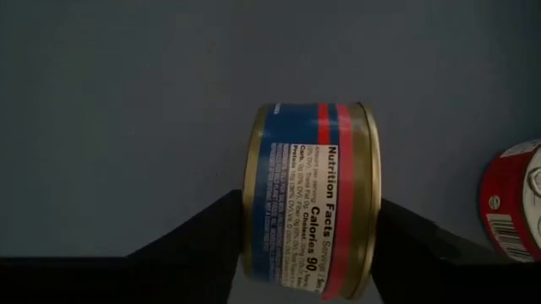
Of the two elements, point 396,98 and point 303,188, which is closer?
point 303,188

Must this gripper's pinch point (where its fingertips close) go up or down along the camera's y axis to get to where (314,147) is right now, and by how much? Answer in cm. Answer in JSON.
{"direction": "up", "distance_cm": 2.1}

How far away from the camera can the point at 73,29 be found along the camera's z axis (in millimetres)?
189

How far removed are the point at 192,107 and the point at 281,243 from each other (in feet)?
0.40

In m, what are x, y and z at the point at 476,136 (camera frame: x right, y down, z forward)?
(0.133, -0.012, 0.178)

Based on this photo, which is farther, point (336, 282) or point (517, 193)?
point (517, 193)

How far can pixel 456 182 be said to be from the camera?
17.2 cm

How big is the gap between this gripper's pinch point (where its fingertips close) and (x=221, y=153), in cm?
8.0

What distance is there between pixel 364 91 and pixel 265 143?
0.12 meters

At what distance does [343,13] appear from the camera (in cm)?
19.4

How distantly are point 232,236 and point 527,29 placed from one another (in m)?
0.25

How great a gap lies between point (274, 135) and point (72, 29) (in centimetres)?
18.6

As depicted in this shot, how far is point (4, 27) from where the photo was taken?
0.19 m

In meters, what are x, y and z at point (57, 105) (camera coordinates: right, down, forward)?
(-0.142, -0.032, 0.179)

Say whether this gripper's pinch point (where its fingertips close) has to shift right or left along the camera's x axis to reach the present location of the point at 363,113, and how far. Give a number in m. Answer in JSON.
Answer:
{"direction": "right", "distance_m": 0.022}

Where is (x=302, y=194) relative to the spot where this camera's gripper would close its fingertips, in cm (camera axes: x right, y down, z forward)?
(-0.1, -0.6, -2.1)

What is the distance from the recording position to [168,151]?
0.17 metres

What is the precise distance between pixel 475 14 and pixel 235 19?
172 millimetres

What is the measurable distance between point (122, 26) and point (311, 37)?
13.2 cm

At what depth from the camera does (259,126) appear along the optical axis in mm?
100

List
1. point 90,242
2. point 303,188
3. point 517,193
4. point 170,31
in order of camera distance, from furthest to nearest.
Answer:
1. point 170,31
2. point 90,242
3. point 517,193
4. point 303,188

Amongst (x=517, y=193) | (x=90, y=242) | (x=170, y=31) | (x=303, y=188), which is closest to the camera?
(x=303, y=188)

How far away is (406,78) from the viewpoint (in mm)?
185

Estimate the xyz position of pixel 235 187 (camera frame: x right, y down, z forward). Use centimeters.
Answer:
(-2.3, 2.1, 17.0)

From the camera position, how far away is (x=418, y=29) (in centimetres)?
19.2

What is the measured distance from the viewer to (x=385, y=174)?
0.566ft

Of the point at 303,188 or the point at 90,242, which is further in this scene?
the point at 90,242
